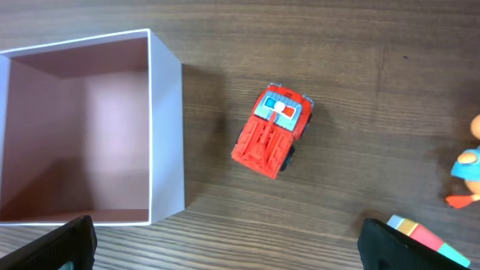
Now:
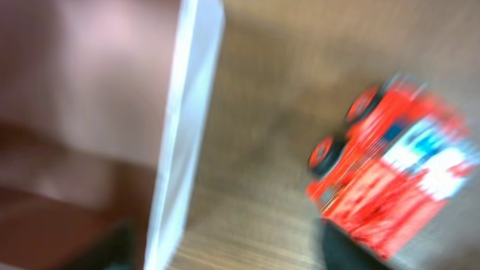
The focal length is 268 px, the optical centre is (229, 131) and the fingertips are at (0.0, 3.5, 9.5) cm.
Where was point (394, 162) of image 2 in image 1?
[260, 113]
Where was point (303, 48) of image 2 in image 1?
[230, 79]
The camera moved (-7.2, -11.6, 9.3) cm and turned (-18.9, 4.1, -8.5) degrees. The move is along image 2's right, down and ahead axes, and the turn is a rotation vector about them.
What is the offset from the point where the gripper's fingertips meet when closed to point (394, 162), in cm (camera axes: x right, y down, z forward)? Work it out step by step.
Match in image 1: (260, 113)
Lens distortion: small
Corrected for the turn = (260, 113) rotated by (18.9, -4.1, 8.5) degrees = (252, 23)
Disparity in x = 252 - 394 = -142 px
Pixels from centre = 252 - 229 = 23 px
Depth = (focal length * move right - pixels from centre * move ahead) / disparity = (268 * (-7.2) - 23 * 9.3) / (-142) = (-1929.6 - 213.9) / (-142) = -2143.5 / (-142) = 15.1 cm
Right of the camera = (x - centre x) * depth / focal length = (394 - 229) * 15.1 / 268 = 9.3 cm
Down from the camera = (y - centre y) * depth / focal length = (162 - 131) * 15.1 / 268 = 1.7 cm
Offset = (right, down, depth) - fingertips = (9.3, 1.7, 15.1) - (0.0, 3.5, 9.5) = (9.3, -1.8, 5.6) cm
Between the fingers? no
